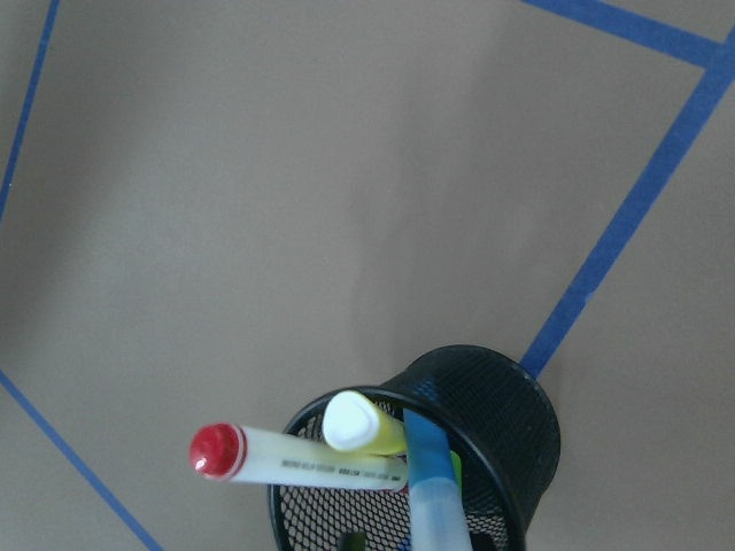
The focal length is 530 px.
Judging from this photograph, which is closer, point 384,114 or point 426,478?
point 426,478

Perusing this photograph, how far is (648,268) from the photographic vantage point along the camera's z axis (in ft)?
0.705

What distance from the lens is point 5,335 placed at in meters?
0.428

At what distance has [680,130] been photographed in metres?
0.206

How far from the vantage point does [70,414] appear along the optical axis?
1.298 ft

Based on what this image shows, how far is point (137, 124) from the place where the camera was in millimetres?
343

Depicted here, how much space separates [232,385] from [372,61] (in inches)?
7.90

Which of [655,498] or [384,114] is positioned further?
[384,114]

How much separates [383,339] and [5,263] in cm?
33.5

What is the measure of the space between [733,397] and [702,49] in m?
0.134

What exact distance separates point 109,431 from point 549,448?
30.4cm

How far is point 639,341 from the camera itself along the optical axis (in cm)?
21.8

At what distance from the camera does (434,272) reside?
0.842 feet

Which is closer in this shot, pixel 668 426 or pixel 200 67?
pixel 668 426

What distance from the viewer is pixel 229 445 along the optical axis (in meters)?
0.132

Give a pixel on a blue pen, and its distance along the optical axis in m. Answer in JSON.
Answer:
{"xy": [431, 488], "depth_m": 0.145}

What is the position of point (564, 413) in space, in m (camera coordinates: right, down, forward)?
(0.087, 0.062, 0.234)

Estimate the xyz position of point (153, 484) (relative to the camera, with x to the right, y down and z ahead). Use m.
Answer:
(-0.146, 0.144, 0.359)
